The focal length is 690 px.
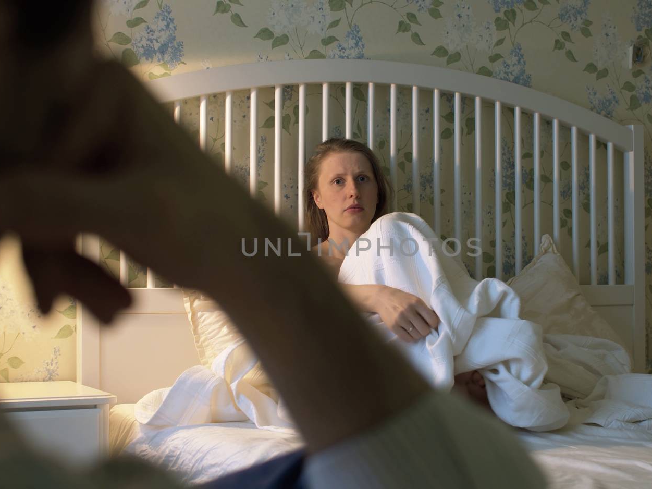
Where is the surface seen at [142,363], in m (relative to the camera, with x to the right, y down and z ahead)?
(-0.52, 0.34, 2.00)

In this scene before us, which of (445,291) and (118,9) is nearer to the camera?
(445,291)

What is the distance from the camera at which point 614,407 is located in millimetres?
1465

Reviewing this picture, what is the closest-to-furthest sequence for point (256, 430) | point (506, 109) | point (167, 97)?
point (256, 430), point (167, 97), point (506, 109)

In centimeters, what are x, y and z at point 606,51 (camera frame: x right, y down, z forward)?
(102, -70, 248)

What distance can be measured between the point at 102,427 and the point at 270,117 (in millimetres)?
1076

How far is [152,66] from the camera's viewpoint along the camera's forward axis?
7.08ft

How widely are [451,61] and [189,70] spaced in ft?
2.85

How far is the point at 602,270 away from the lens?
2435 mm

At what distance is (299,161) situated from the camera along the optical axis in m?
2.16

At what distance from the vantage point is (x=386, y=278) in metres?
1.73

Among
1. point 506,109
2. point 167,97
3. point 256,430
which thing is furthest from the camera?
point 506,109

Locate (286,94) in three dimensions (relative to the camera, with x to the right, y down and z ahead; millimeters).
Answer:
(-125, -478, 2220)

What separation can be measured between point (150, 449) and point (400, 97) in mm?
1375

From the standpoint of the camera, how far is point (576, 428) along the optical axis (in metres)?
1.44

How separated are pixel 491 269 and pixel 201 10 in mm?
1266

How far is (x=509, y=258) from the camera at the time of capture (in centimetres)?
236

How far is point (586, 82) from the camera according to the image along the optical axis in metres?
2.45

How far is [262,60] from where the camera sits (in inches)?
87.1

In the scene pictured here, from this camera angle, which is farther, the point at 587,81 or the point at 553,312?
the point at 587,81

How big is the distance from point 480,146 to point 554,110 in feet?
0.96

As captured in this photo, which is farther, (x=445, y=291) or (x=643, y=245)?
(x=643, y=245)

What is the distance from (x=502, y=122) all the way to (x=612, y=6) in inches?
25.0
